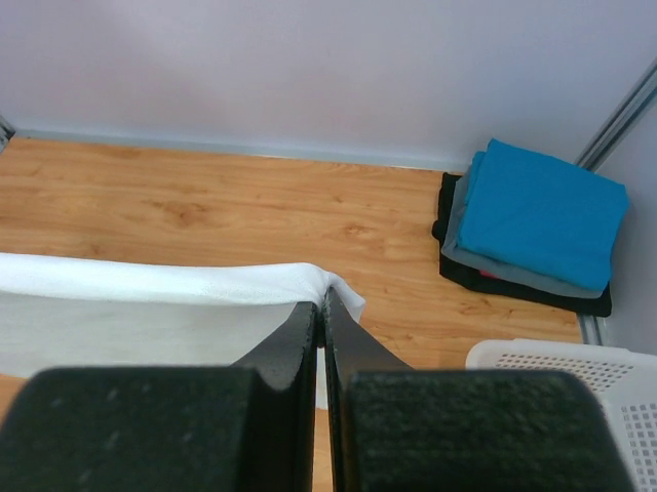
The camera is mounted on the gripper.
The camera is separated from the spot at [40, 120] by 81.8 cm.
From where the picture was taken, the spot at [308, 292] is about 13.6 cm away.
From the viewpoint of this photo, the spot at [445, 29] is 55.5 cm away.
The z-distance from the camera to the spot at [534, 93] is 62.5 cm.
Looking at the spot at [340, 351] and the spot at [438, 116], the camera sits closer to the spot at [340, 351].
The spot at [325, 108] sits 70.2 cm from the camera.
